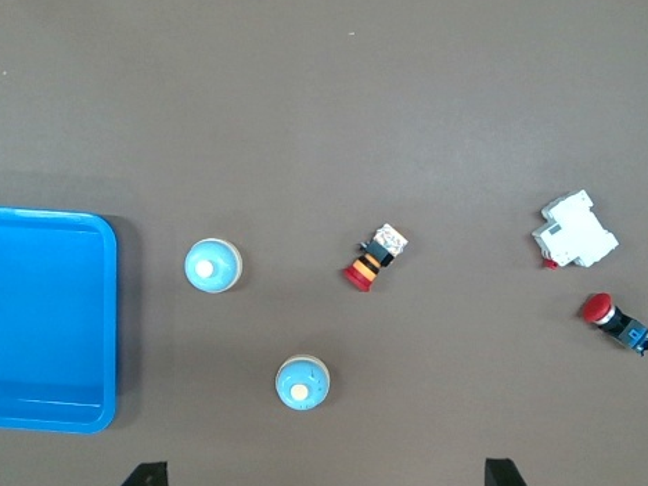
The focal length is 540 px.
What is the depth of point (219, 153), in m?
0.62
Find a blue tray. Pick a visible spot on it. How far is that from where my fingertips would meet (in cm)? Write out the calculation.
Where the fingertips would meet: pixel (326, 470), depth ≈ 16.4 cm
Blue tray: pixel (15, 285), depth ≈ 64.1 cm
Forward = object depth - fingertip depth = 64.1 - 16.4 = 47.7 cm
Right of the fingertips ≈ -40.7 cm
Down from the fingertips ≈ -4.7 cm
Straight-line distance = √(forward² + right² + down²) = √(47.7² + (-40.7)² + (-4.7)²) = 62.9 cm
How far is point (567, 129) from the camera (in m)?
0.60
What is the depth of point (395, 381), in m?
0.65
